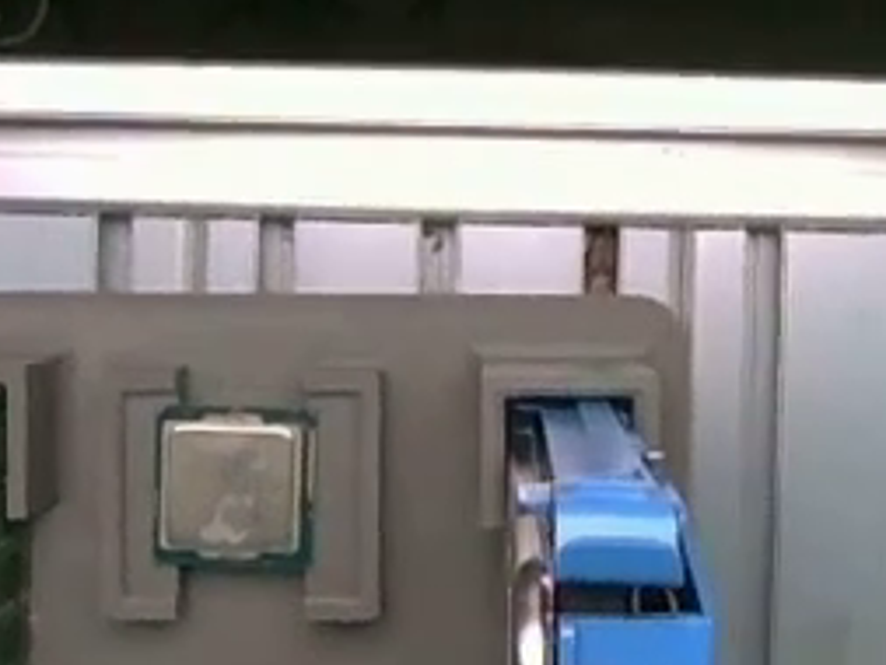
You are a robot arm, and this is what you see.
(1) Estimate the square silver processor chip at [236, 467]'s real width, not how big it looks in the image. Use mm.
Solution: 35 mm
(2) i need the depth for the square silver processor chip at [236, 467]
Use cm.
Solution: 31.7 cm
